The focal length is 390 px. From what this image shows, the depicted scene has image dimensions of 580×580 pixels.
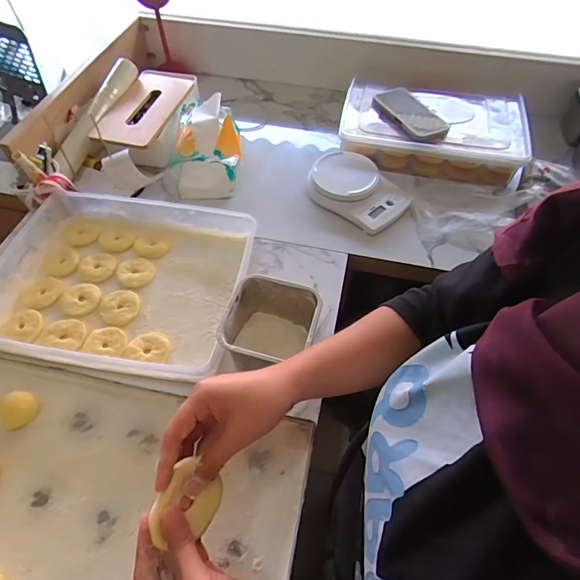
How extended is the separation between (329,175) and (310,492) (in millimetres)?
916

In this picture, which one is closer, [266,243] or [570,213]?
[570,213]

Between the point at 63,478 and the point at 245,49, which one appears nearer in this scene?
the point at 63,478

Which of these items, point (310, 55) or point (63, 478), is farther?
point (310, 55)

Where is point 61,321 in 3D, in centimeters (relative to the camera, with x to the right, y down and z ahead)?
(-33.9, 4.7, 58.2)

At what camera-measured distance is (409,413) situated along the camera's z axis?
0.873 feet

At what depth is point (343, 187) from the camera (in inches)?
27.68

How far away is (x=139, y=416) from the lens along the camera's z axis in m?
0.515

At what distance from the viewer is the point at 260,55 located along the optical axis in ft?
3.171

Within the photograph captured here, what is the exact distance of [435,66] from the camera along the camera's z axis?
31.73 inches

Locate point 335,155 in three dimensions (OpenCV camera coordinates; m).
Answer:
(0.087, -0.257, 0.748)

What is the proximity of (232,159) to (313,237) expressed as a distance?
0.205 metres

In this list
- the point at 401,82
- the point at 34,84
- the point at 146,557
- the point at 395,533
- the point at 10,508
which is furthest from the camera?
the point at 401,82

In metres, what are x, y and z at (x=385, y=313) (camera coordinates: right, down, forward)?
(0.098, 0.025, 0.404)

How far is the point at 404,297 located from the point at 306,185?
1.292 feet

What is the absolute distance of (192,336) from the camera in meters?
0.583

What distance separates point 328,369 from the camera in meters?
0.359

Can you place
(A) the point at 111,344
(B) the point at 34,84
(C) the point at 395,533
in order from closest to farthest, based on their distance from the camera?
(C) the point at 395,533
(A) the point at 111,344
(B) the point at 34,84

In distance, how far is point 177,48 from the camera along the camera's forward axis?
96.3 cm

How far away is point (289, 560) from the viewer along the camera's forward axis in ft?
1.389

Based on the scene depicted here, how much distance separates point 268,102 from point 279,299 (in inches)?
22.98

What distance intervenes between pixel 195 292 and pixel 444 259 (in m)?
0.414

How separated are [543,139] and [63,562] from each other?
3.533 feet
